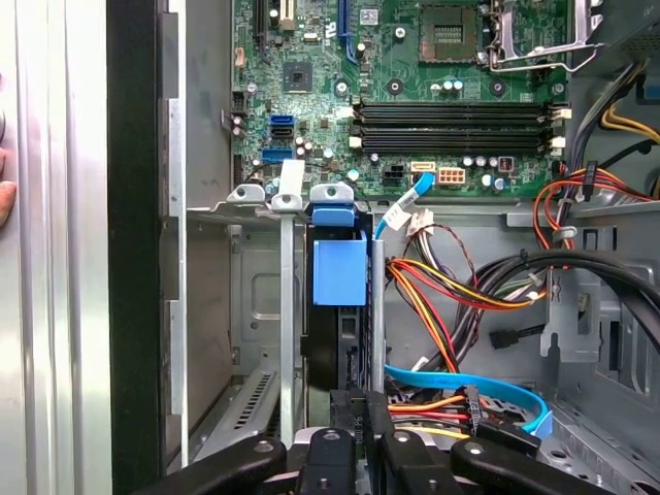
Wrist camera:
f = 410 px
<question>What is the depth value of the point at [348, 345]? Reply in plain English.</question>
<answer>In this image, the depth of the point at [348, 345] is roughly 168 mm.</answer>
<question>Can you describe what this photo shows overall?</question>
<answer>The photo looks down into an open metal computer case, with a green circuit board at the top and bundles of colored cables on the right. Blue plastic parts sit between metal rails near the middle, and a black gripper reaches in from the bottom edge. Part of a person's hand shows at the left edge.</answer>
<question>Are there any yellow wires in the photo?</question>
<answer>Yes, there are.</answer>
